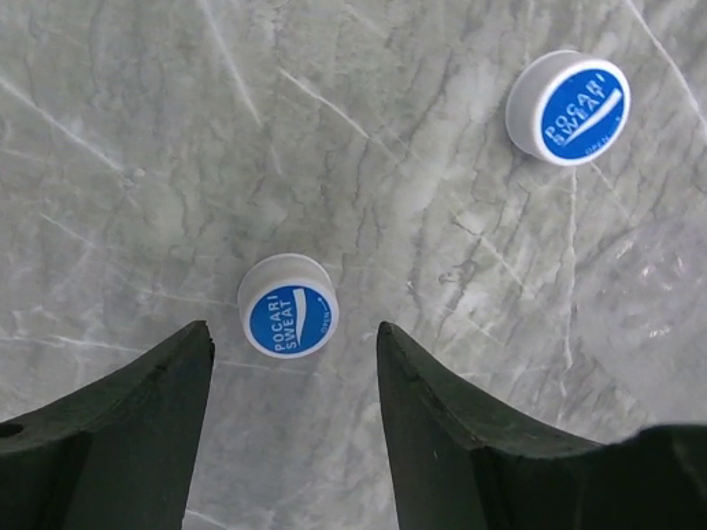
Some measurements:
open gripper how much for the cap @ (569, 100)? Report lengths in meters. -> Close to 0.033 meters.
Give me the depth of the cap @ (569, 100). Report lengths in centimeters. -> It's roughly 14.4 centimeters from the lens.
